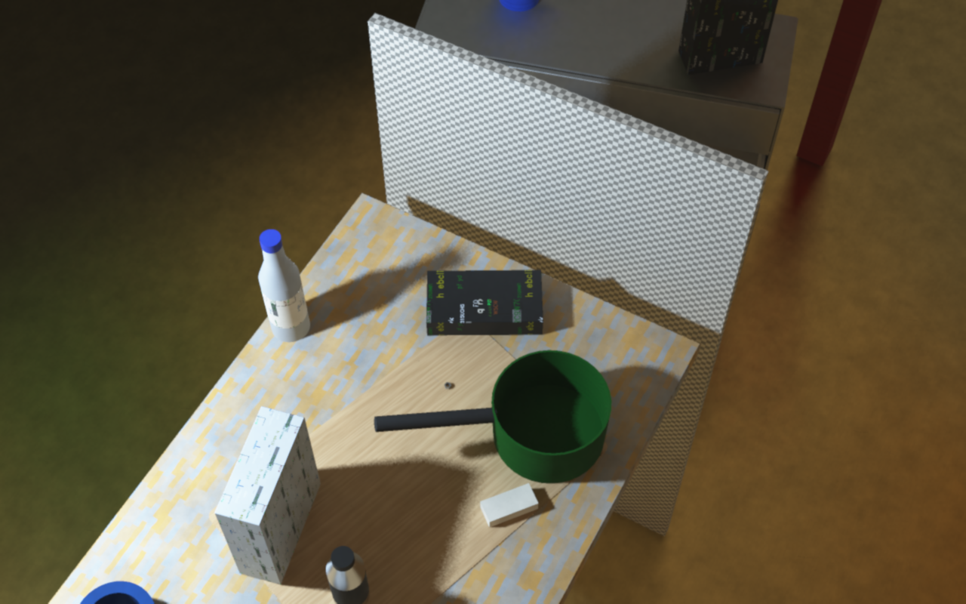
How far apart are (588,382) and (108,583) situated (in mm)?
725

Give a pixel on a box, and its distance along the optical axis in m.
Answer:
(484, 303), 2.017 m

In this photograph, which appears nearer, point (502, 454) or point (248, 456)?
point (248, 456)

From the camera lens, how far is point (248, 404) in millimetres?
1964

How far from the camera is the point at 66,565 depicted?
2.768 metres

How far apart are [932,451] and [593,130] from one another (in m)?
1.437

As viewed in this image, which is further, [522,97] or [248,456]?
[522,97]

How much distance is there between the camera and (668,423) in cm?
242.7

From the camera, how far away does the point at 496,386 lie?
1.875 m

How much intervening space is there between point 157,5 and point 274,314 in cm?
201.5

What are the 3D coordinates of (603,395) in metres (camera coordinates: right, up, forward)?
(0.174, -0.136, 1.894)

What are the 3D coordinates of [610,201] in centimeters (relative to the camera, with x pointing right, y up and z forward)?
(19.5, 15.3, 200.1)

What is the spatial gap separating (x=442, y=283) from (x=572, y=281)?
0.285 metres

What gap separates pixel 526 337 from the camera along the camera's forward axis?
2.027 m

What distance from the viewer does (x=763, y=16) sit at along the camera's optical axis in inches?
99.22

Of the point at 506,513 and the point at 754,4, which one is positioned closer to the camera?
the point at 506,513

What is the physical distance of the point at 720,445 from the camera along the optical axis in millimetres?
2918

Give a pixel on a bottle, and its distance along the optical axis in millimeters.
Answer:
(282, 291), 1909 millimeters

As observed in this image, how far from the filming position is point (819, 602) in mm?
2717
